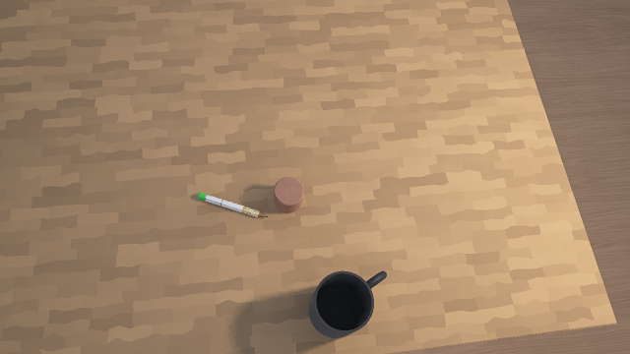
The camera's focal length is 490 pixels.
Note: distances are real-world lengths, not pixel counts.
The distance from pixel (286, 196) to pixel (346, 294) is 155 millimetres.
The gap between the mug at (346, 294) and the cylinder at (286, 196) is 110 millimetres.
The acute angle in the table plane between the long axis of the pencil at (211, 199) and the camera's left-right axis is 17°.
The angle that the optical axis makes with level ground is 67°.
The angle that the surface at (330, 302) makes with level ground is 0°.
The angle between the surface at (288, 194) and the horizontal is 0°.
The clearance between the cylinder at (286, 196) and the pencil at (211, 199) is 18 millimetres.
